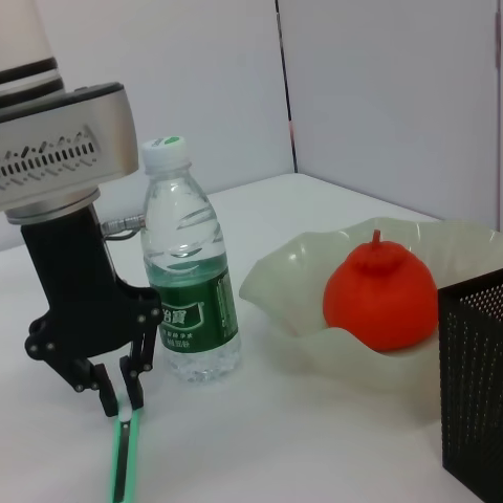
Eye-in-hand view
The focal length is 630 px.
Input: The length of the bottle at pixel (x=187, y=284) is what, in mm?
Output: It comes to about 179 mm.
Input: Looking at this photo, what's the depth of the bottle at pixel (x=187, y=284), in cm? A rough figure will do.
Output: The bottle at pixel (x=187, y=284) sits about 44 cm away.
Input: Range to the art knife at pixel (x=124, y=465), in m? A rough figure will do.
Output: It's about 0.40 m away.
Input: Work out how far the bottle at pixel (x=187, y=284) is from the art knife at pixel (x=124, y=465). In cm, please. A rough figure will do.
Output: ~12 cm
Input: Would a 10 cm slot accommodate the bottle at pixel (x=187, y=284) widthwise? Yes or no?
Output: yes
